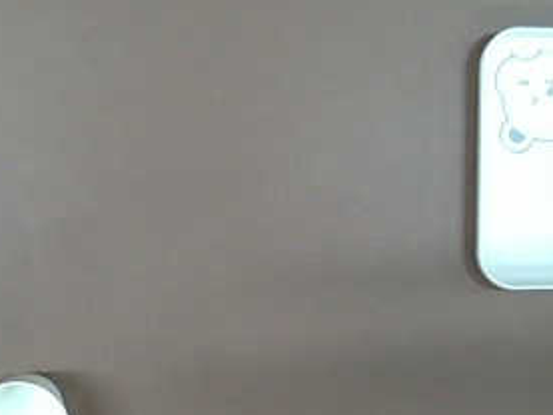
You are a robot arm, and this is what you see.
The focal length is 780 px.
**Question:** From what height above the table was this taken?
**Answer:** 63.9 cm

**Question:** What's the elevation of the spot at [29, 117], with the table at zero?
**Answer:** 0.0 cm

